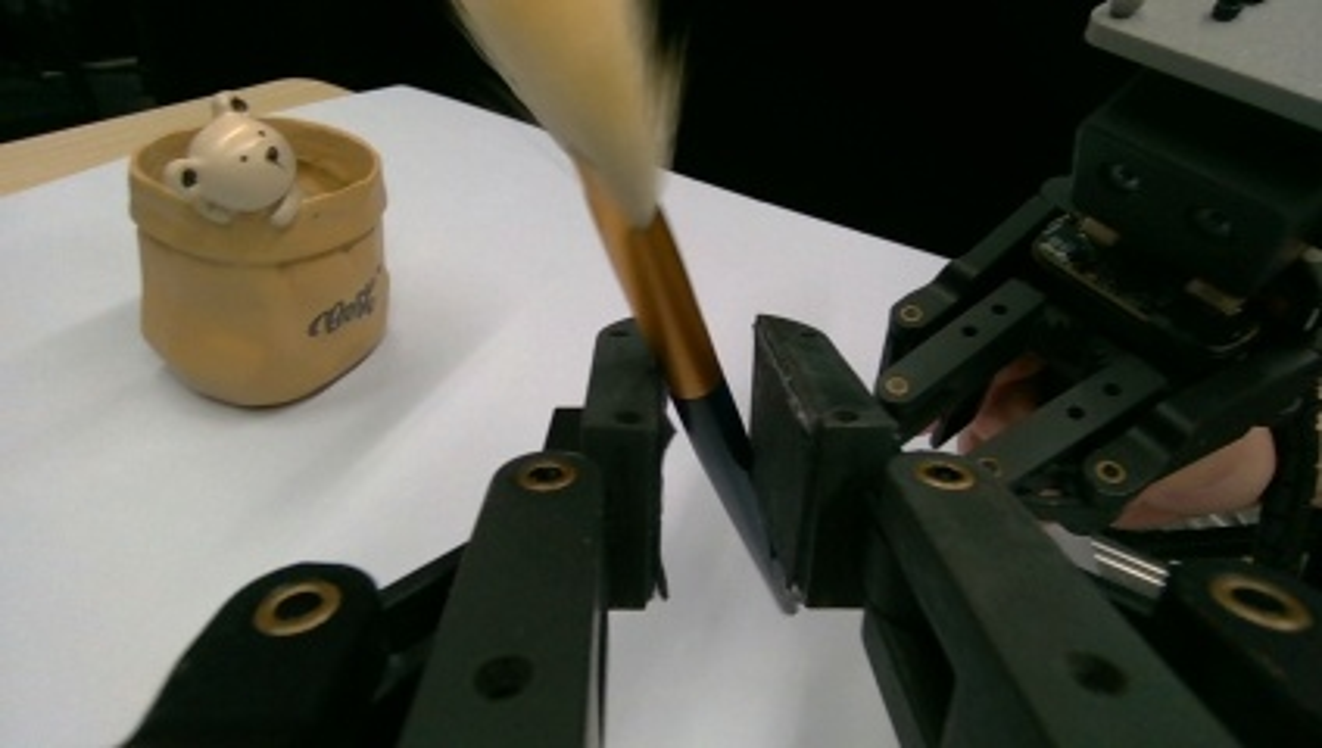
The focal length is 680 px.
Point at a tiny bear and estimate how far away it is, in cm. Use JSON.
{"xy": [235, 176], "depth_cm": 18.6}
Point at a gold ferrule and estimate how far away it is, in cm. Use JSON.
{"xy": [650, 272], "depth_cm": 8.9}
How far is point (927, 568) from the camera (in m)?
0.064
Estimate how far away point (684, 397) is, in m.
0.096
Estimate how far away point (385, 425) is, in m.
0.249
